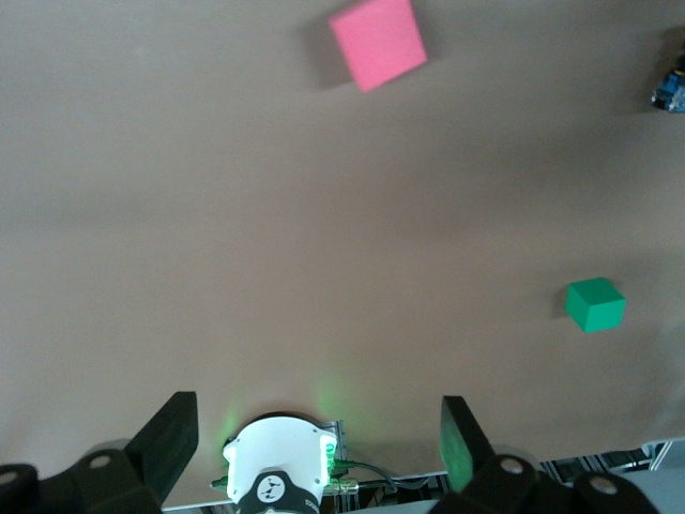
Q1. Depth comparison between the point at x=130, y=364 and the point at x=50, y=140: which is farther? Format: JSON
A1. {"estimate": "point at x=130, y=364"}

Q2. Tell me the distance between the point at x=130, y=364 and the point at x=50, y=140. [millimeters] Format: JSON
A2. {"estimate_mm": 315}

Q3. Is it the point at x=325, y=38 or the point at x=578, y=183 that's farther from the camera? Format: JSON
A3. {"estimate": "point at x=578, y=183"}

